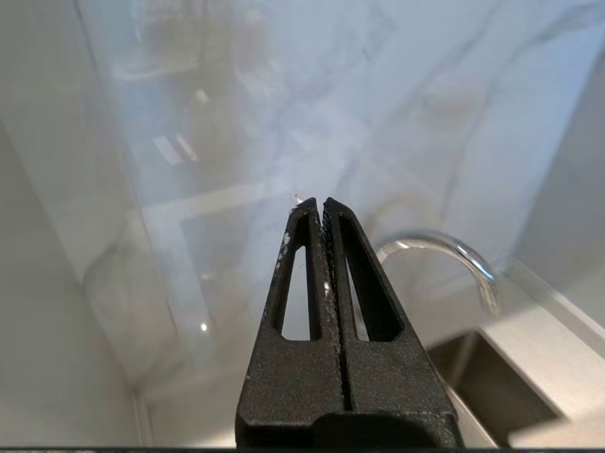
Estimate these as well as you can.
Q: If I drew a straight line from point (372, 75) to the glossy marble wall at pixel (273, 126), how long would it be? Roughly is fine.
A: 150 millimetres.
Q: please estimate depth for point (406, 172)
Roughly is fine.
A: 687 millimetres.
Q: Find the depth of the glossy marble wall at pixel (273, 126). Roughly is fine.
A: 558 millimetres.
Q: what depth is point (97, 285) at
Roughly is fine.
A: 554 millimetres.
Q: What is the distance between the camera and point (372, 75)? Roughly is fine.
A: 564 millimetres.
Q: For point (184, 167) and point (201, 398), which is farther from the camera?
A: Point (201, 398).
